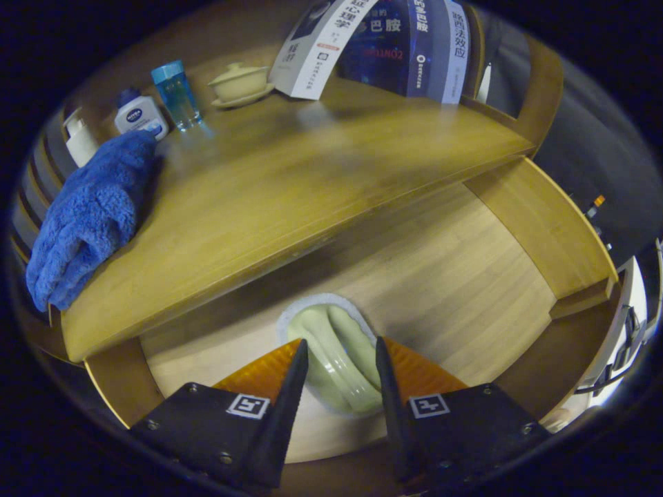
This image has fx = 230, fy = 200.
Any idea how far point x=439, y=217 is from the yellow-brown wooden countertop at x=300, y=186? 17.9 centimetres
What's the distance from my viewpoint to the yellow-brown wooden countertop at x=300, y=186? 12.3 centimetres
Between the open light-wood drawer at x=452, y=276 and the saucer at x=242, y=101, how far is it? 33.4 centimetres
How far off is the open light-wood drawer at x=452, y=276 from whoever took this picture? 19.6 centimetres
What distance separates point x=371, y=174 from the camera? 12.5 centimetres
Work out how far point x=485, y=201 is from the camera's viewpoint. 23.3 centimetres
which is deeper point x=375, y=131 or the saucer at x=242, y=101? the saucer at x=242, y=101
